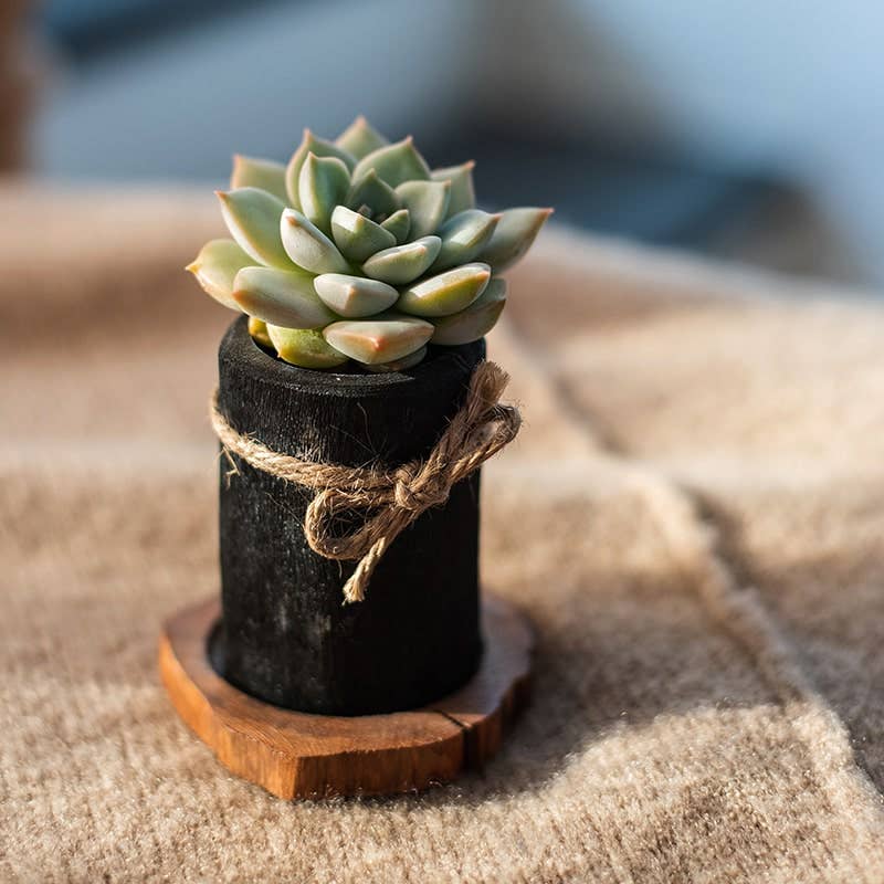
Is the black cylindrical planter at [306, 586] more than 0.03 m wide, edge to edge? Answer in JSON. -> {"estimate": true}
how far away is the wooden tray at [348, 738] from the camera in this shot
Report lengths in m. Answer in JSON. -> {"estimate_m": 0.472}
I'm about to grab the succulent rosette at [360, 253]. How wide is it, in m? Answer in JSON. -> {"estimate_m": 0.070}
